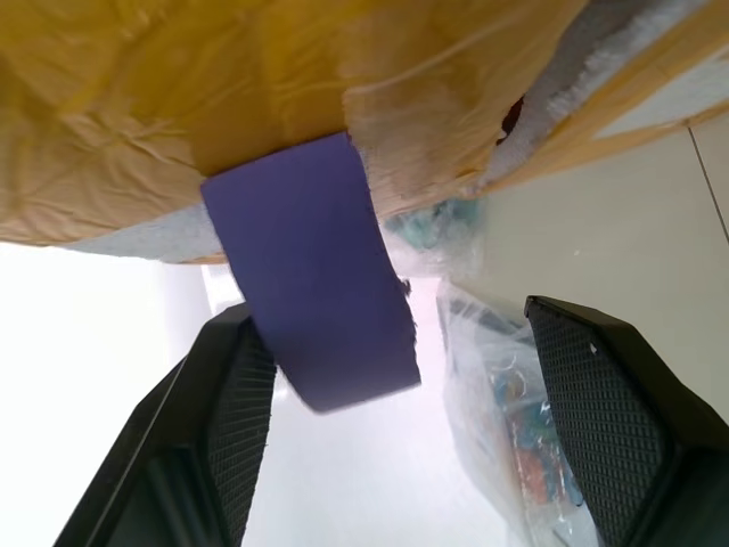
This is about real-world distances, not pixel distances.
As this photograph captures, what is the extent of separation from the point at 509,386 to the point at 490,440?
0.095m

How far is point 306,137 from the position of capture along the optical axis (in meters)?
0.070

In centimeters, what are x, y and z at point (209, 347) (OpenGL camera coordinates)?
(-2.6, -1.2, -7.6)

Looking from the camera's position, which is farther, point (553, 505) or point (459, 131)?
point (553, 505)

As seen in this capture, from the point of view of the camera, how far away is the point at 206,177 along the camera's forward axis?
74 mm

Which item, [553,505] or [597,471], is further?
[553,505]

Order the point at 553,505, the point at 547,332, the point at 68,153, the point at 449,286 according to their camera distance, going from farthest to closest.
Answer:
the point at 449,286 > the point at 553,505 > the point at 547,332 > the point at 68,153

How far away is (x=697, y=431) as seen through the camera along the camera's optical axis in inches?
2.37

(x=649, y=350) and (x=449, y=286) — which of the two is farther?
(x=449, y=286)

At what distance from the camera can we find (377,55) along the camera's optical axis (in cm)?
5.6

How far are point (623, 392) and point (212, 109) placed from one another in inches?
2.87

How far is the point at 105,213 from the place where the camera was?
8.4 centimetres

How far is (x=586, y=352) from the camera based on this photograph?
80 millimetres

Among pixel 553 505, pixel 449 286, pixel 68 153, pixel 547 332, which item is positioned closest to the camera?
pixel 68 153

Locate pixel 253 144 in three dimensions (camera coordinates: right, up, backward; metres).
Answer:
(-0.017, 0.020, -0.067)

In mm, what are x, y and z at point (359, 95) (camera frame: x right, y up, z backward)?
(-1, 25, -63)

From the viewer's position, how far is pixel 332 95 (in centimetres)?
6.1

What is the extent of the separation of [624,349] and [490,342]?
0.368m

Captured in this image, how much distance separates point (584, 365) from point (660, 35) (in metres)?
0.054

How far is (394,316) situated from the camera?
3.02 inches

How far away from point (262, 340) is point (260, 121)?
0.042m

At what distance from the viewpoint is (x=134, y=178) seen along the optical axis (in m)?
0.071
